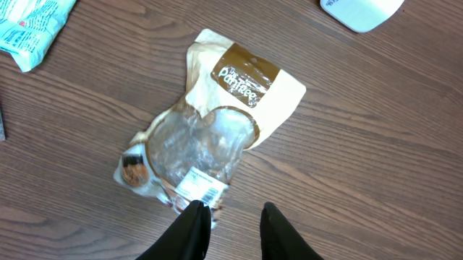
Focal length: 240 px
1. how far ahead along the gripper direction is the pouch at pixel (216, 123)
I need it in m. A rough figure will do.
0.19 m
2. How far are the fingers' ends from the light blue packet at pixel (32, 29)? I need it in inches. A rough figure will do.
12 in
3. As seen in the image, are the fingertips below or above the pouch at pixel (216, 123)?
below
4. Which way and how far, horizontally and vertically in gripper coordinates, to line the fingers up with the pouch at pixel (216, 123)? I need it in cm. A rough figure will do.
left by 2 cm, then down by 5 cm
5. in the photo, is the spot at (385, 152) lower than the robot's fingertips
no
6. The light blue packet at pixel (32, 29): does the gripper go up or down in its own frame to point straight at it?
up
